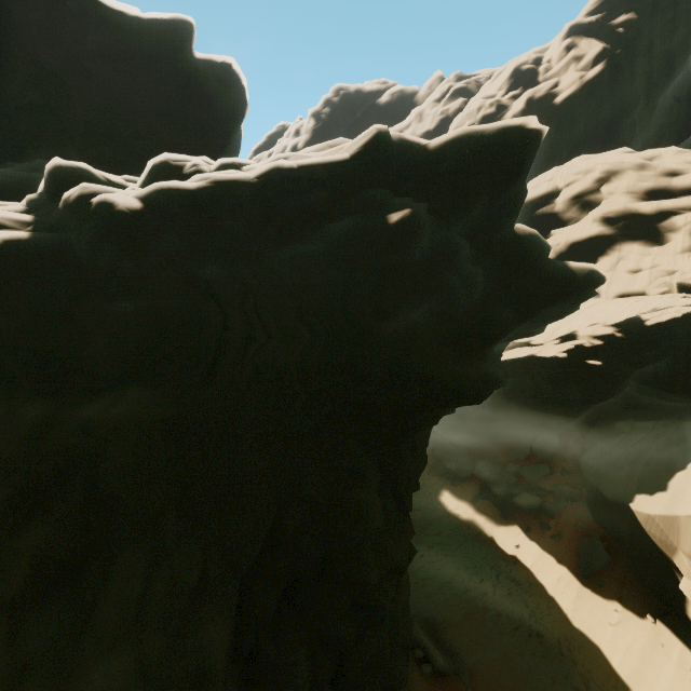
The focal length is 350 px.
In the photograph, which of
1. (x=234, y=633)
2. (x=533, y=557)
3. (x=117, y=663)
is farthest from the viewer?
(x=533, y=557)

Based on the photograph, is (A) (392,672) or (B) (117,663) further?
(A) (392,672)

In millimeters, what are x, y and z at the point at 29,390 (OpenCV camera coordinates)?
(-6923, 982, 7574)

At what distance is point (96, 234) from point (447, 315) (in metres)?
8.25

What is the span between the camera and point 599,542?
16.9 meters

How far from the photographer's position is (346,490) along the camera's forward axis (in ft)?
27.6

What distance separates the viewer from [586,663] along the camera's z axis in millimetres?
13508

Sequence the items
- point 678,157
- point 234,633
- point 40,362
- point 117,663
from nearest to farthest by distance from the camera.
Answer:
1. point 117,663
2. point 234,633
3. point 40,362
4. point 678,157

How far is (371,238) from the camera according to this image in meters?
7.21

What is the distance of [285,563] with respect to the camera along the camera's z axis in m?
7.83

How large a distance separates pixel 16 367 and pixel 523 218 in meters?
36.4

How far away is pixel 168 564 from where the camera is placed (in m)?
6.76

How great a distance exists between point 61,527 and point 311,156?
991 centimetres

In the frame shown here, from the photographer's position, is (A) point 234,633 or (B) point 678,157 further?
(B) point 678,157

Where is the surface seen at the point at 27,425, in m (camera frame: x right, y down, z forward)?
(-6.38, 1.61, 6.93)

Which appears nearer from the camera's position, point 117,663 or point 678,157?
point 117,663

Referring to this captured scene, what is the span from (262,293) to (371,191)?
3.70 metres

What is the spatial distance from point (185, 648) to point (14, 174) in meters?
24.6

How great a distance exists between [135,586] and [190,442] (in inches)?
116

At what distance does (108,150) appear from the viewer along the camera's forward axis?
2945 cm

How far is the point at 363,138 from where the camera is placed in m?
8.79

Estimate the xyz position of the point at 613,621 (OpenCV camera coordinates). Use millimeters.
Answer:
(11236, 11552, 14469)

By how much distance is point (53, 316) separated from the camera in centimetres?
784
